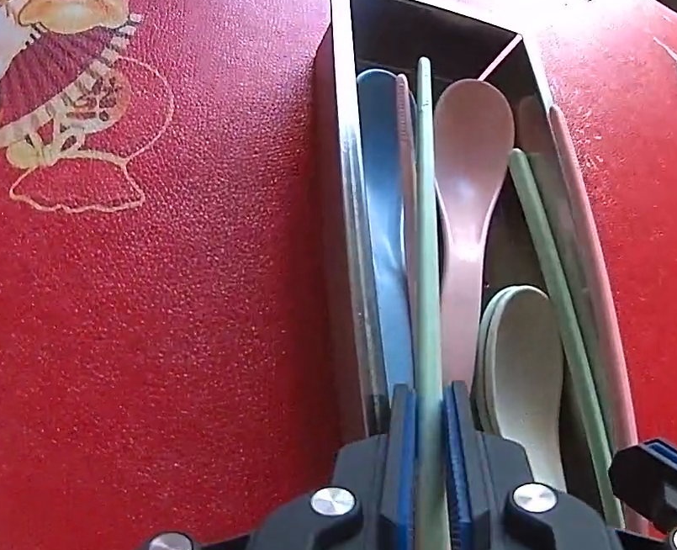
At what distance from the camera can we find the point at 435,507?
108 millimetres

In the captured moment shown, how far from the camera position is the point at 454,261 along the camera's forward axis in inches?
7.00

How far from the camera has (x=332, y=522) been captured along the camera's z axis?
0.249ft

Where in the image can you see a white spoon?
(526, 356)

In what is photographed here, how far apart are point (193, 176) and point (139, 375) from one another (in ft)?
0.23

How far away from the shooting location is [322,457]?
0.16m

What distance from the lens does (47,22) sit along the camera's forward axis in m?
0.18

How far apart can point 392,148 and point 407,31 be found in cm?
6.4

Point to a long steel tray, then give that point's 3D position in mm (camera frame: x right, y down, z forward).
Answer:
[342, 172], at (1, -29, 148)

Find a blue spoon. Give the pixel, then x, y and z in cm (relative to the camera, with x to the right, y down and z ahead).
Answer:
[383,188], at (1.5, -2.9, 17.2)

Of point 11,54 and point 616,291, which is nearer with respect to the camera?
point 11,54

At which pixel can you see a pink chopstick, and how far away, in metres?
(599, 259), 0.171 metres

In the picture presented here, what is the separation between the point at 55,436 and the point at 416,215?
13.2 centimetres

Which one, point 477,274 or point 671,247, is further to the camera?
point 671,247

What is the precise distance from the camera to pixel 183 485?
0.469 feet

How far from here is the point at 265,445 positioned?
0.510ft

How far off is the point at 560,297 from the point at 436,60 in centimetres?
12.1

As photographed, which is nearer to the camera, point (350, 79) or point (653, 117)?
point (350, 79)

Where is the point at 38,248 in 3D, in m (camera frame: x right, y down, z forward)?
(-0.100, -0.008, 0.151)

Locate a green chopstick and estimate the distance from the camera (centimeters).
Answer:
[425, 238], 15.1 centimeters

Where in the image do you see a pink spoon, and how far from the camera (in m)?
[472, 172], 0.201 m

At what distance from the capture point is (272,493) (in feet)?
0.49

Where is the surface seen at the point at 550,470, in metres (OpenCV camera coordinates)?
(0.071, 0.069, 0.160)
